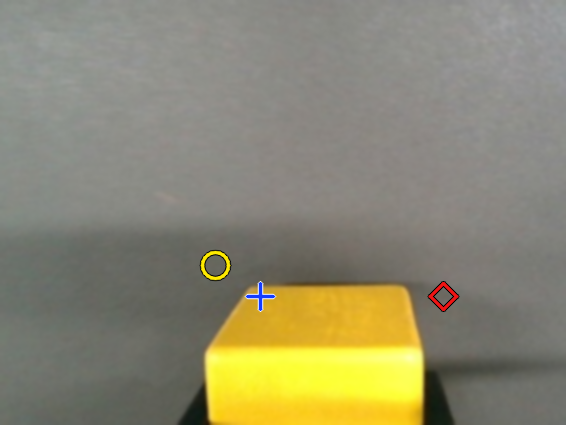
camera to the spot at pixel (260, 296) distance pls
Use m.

0.158 meters

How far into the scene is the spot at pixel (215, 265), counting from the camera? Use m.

0.186 meters

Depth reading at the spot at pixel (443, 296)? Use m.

0.177 meters

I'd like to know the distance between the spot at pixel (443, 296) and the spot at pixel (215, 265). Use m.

0.077 meters

